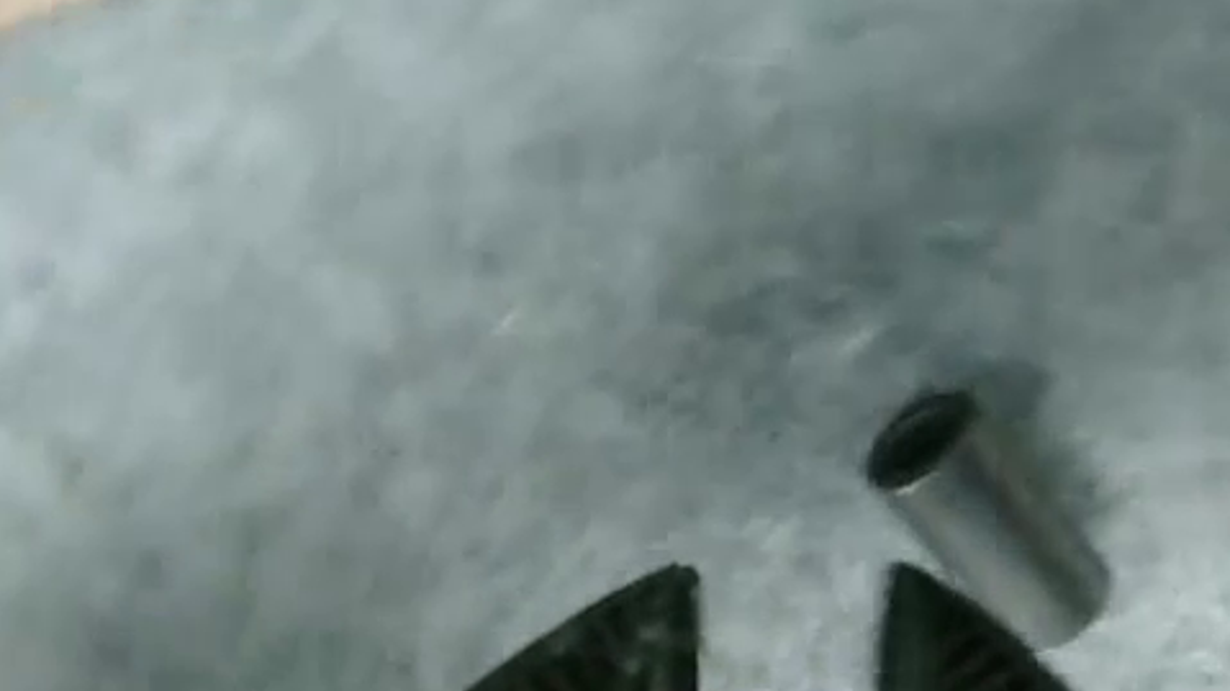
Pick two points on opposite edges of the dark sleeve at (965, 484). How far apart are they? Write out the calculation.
Real size ≈ 3.9 cm
Endpoints: (901, 408), (1084, 627)
Size in the image = √((1084 - 901)² + (627 - 408)²) = 285 px
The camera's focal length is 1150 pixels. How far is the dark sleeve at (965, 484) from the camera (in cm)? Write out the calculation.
Distance = focal length · real size / size in the image = 1150 · 3.9 / 285 = 15.7 cm
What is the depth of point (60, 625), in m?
0.136
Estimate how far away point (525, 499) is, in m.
0.146
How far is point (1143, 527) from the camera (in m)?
0.172
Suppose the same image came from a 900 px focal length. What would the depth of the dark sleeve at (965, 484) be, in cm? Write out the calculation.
Distance = focal length · real size / size in the image = 900 · 3.9 / 285 = 12.3 cm
